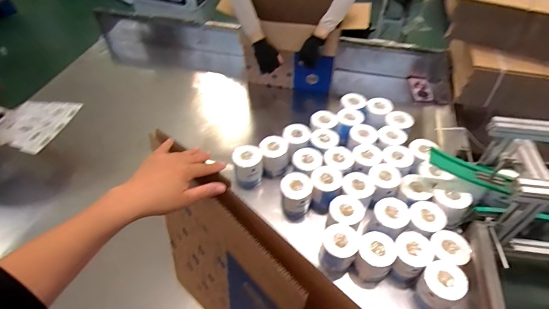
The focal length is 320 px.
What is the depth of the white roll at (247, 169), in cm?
112.9
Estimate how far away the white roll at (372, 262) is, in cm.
91.3
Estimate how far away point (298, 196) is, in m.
1.004
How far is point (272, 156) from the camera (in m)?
1.102
